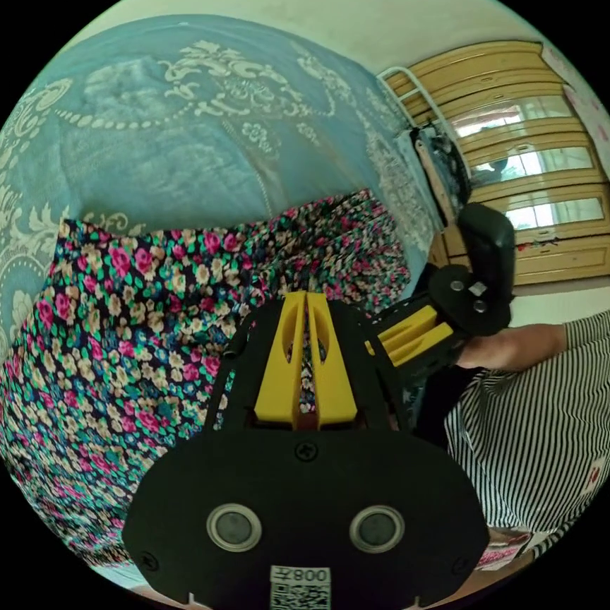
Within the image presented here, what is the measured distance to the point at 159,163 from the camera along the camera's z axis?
0.15 meters

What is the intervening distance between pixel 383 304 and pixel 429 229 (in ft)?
1.77

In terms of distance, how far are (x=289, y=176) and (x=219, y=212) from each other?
127 mm

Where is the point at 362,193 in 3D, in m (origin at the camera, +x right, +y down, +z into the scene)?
(0.103, -0.198, 0.313)

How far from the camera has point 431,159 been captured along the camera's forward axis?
0.54 metres

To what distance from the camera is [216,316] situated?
168 millimetres

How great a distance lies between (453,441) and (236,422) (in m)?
0.56

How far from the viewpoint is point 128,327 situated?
12.0cm

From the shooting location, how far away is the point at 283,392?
0.228 ft

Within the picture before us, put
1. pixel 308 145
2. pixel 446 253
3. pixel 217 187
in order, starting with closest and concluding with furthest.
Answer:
pixel 217 187, pixel 308 145, pixel 446 253

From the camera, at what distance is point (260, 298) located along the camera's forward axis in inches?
7.99

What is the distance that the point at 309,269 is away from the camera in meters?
0.23

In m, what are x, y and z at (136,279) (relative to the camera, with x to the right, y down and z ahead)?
(-0.140, -0.021, 0.129)

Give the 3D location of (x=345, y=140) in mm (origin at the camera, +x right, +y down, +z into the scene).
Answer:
(93, -375, 355)

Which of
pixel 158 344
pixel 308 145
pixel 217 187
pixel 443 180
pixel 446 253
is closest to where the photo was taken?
pixel 158 344

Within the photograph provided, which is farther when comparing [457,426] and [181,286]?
[457,426]

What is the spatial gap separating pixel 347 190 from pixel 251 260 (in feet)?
0.83

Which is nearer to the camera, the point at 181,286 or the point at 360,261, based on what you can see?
the point at 181,286

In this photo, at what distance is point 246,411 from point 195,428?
15.0 centimetres

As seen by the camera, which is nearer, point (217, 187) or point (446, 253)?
point (217, 187)

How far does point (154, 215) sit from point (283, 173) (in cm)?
18.3

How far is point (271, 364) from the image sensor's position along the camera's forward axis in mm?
79

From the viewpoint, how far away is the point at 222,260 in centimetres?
17.1
